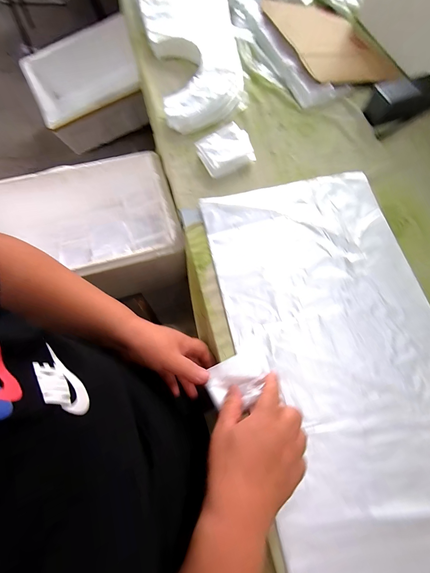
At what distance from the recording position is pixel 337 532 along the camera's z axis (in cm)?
28.9

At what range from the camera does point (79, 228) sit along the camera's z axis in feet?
2.043

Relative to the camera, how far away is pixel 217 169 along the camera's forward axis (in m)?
0.458

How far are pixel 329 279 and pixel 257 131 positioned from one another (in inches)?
13.52

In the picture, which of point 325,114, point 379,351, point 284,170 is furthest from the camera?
point 325,114

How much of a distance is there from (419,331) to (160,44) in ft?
2.557

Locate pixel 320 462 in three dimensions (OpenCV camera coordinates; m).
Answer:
(0.133, 0.222, 0.313)

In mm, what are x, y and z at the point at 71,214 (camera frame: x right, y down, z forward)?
(-373, -188, 648)

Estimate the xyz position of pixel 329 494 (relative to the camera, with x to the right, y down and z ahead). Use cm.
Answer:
(13.8, 25.1, 30.0)

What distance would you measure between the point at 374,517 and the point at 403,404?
13.8 centimetres

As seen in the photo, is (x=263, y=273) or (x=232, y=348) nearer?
(x=232, y=348)

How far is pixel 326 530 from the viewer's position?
0.945 feet

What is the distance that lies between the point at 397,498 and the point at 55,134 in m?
1.640

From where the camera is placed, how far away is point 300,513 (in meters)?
0.293

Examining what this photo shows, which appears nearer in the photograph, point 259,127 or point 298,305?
point 298,305

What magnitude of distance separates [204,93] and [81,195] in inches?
14.27

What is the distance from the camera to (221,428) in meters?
0.282

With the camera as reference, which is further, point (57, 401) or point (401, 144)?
point (401, 144)

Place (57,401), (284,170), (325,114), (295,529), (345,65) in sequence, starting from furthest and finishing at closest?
(345,65)
(325,114)
(284,170)
(295,529)
(57,401)

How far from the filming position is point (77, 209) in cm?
64.3

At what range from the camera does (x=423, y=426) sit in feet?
1.071

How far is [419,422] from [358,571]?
0.608 ft

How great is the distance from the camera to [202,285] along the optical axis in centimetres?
39.2
